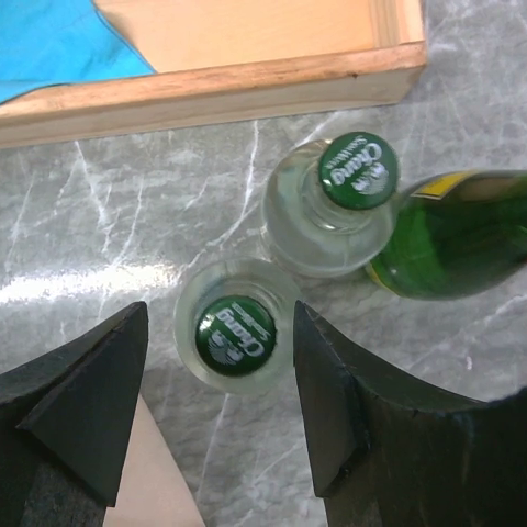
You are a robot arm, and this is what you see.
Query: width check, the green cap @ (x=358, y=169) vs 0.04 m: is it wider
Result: No
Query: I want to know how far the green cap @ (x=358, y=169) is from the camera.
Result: It's about 142 mm away.
